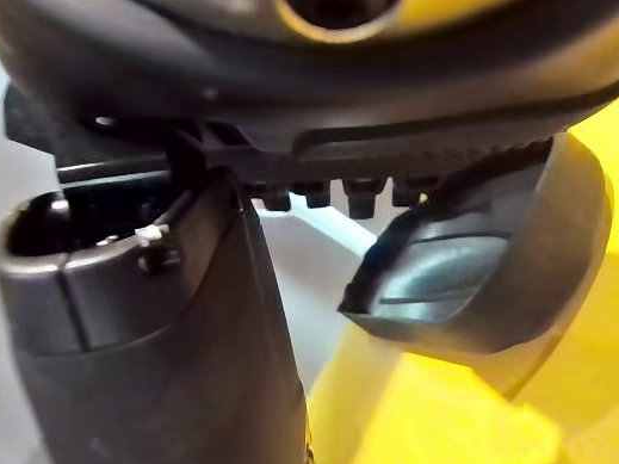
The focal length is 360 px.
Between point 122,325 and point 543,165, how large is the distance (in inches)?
6.40

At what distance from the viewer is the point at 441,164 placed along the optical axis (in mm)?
73

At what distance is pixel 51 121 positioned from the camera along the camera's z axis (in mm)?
64

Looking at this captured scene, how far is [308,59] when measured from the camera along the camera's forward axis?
52mm

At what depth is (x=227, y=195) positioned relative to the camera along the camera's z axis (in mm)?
70

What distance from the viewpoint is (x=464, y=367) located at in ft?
0.531

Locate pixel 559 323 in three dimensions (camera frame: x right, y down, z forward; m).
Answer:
(0.093, 0.034, 0.136)

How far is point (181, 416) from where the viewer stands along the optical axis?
5.9 cm

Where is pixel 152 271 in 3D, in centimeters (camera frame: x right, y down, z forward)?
(-2.2, 0.6, 5.1)

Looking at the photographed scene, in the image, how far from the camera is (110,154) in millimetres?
62

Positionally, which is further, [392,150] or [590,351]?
[590,351]

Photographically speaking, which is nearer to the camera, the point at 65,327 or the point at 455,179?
the point at 65,327

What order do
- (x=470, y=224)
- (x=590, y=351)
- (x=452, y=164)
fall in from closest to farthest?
(x=452, y=164) → (x=590, y=351) → (x=470, y=224)

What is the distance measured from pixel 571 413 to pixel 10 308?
15.5 centimetres

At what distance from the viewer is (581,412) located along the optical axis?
0.388 feet

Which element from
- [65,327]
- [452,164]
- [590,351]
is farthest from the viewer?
[590,351]

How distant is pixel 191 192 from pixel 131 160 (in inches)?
0.45

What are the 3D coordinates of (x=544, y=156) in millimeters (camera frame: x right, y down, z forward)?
(97, -31, 152)

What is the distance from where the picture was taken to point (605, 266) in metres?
0.138

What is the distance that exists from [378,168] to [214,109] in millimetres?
35

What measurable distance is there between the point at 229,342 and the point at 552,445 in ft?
0.395

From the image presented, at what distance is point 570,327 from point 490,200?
0.063 meters

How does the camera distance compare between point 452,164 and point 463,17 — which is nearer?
point 463,17
